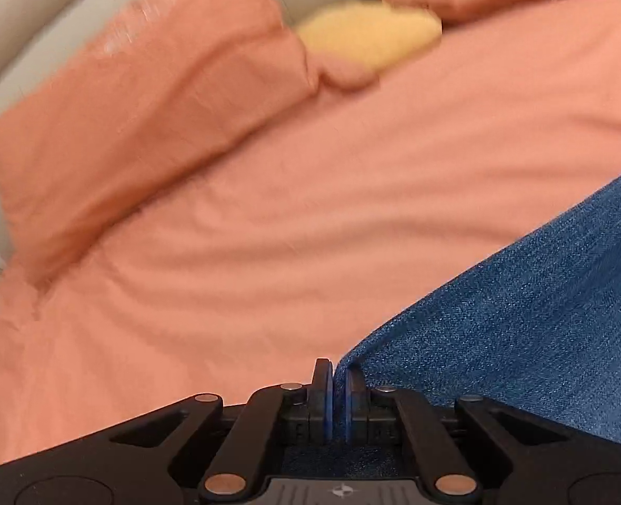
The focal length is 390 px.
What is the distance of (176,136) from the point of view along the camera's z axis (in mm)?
521

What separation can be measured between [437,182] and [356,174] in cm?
8.9

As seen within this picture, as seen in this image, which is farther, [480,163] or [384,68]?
[384,68]

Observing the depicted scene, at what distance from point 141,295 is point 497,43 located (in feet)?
1.911

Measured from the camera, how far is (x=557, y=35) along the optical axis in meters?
0.423

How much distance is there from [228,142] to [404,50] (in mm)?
295

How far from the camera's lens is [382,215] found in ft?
1.116

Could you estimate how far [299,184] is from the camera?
1.392 ft

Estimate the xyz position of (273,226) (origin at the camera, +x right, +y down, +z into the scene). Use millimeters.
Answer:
(-37, -26, 395)

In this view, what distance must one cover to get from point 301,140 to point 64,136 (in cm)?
38.7

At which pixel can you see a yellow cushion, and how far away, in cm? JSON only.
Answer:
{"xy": [366, 35], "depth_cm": 54.0}

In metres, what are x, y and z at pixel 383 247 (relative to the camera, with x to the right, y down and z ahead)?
(0.059, -0.005, 0.316)

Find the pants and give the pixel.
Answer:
(603,304)

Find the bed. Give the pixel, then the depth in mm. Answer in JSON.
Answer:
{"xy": [287, 219], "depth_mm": 393}

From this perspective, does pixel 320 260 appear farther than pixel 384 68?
No

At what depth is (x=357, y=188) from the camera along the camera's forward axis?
0.377m

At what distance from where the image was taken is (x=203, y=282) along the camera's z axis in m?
0.393

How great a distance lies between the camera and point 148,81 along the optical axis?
49.5cm

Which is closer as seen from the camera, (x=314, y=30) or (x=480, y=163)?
(x=480, y=163)

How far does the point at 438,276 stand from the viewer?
0.904 feet
